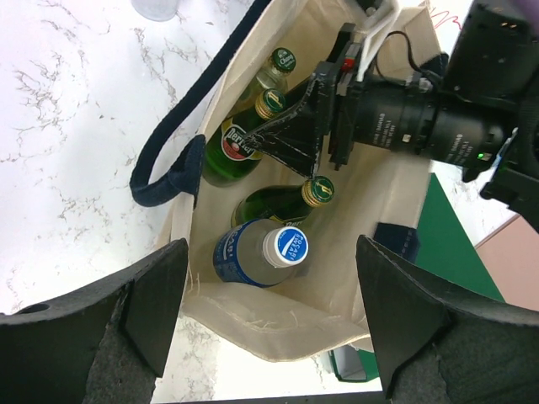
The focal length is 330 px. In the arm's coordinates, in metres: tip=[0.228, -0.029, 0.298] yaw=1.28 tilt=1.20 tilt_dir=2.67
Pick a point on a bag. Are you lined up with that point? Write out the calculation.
Bag: at (301, 317)
Going straight down, the gripper lands at: (175, 279)
Offset right in the image ≈ 0.055 m
Offset up in the image ≈ -0.036 m
Image right, in the arm's axes = (cos(yaw), sin(yaw)) = (cos(1.28), sin(1.28)) = (0.287, 0.958)
Image up, in the arm's axes = (-sin(yaw), cos(yaw)) = (-0.958, 0.287)
Move = offset right × image right + offset up × image up = 0.055 × (0.287, 0.958) + (-0.036) × (-0.958, 0.287) = (0.050, 0.042) m
New position = tip + move = (0.228, -0.029) + (0.050, 0.042) = (0.278, 0.013) m
Distance to move = √(0.050² + 0.042²) = 0.065 m
Lined up (within 0.02 m)? 0.065 ≥ 0.02, so no
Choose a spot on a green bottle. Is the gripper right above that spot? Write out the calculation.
Green bottle: at (231, 159)
Going straight down, the gripper lands at: (175, 279)
Offset right in the image ≈ 0.036 m
Offset up in the image ≈ 0.127 m
Image right, in the arm's axes = (cos(yaw), sin(yaw)) = (cos(1.28), sin(1.28)) = (0.287, 0.958)
Image up, in the arm's axes = (-sin(yaw), cos(yaw)) = (-0.958, 0.287)
Move = offset right × image right + offset up × image up = 0.036 × (0.287, 0.958) + 0.127 × (-0.958, 0.287) = (-0.111, 0.071) m
New position = tip + move = (0.228, -0.029) + (-0.111, 0.071) = (0.117, 0.042) m
Distance to move = √((-0.111)² + 0.071²) = 0.132 m
Lined up (within 0.02 m)? 0.132 ≥ 0.02, so no
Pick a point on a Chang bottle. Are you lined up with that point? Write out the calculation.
Chang bottle: at (280, 65)
Going straight down, the gripper lands at: (175, 279)
Offset right in the image ≈ 0.063 m
Offset up in the image ≈ 0.207 m
Image right, in the arm's axes = (cos(yaw), sin(yaw)) = (cos(1.28), sin(1.28)) = (0.287, 0.958)
Image up, in the arm's axes = (-sin(yaw), cos(yaw)) = (-0.958, 0.287)
Move = offset right × image right + offset up × image up = 0.063 × (0.287, 0.958) + 0.207 × (-0.958, 0.287) = (-0.180, 0.120) m
New position = tip + move = (0.228, -0.029) + (-0.180, 0.120) = (0.048, 0.091) m
Distance to move = √((-0.180)² + 0.120²) = 0.216 m
Lined up (within 0.02 m)? 0.216 ≥ 0.02, so no
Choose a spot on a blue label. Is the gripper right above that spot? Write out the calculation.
Blue label: at (292, 241)
Going straight down, the gripper lands at: (175, 279)
Offset right in the image ≈ 0.056 m
Offset up in the image ≈ 0.019 m
Image right, in the arm's axes = (cos(yaw), sin(yaw)) = (cos(1.28), sin(1.28)) = (0.287, 0.958)
Image up, in the arm's axes = (-sin(yaw), cos(yaw)) = (-0.958, 0.287)
Move = offset right × image right + offset up × image up = 0.056 × (0.287, 0.958) + 0.019 × (-0.958, 0.287) = (-0.002, 0.059) m
New position = tip + move = (0.228, -0.029) + (-0.002, 0.059) = (0.226, 0.030) m
Distance to move = √((-0.002)² + 0.059²) = 0.059 m
Lined up (within 0.02 m)? 0.059 ≥ 0.02, so no
